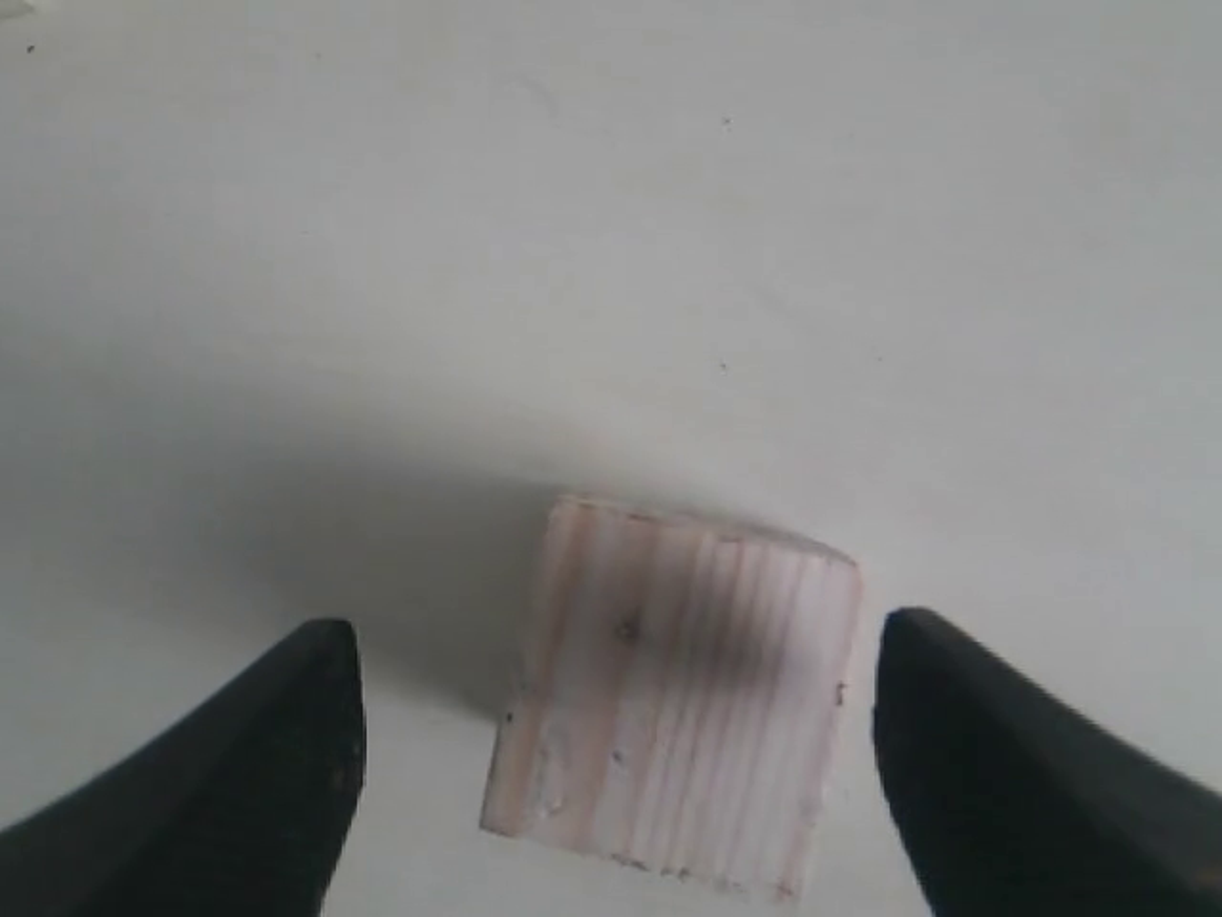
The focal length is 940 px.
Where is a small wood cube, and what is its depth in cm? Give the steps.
Position in the image: (669, 725)
Edges: (638, 865), (711, 523)
Apparent size = √((711 − 638)² + (865 − 523)²) = 350 px
Physical size ≈ 5.0 cm
Depth = focal length × physical size / apparent size = 940 × 5.0 / 350 = 13.4 cm
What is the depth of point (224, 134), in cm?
19.9
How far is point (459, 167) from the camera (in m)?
0.194
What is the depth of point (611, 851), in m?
0.136
